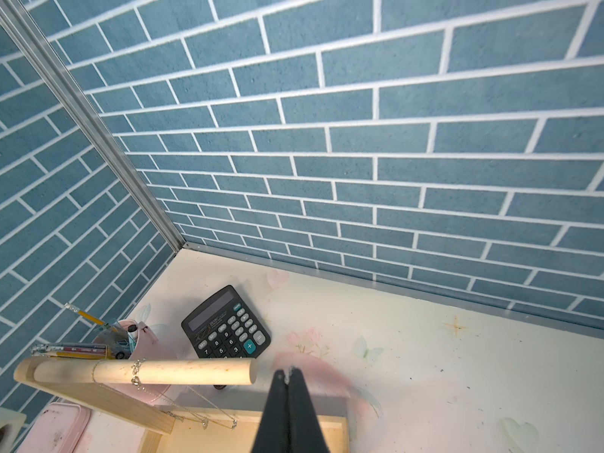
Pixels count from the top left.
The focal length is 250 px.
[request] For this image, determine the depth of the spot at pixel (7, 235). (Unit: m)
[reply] Close to 0.407 m.
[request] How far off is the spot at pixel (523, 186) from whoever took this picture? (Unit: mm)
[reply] I'd say 319 mm.
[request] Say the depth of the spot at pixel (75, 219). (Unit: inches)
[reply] 19.6 in from the camera.
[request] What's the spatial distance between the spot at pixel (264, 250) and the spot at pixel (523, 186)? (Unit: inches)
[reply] Looks like 18.6 in.
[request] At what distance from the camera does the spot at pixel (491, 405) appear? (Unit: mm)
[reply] Around 360 mm.
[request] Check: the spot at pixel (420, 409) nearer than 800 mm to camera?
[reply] Yes
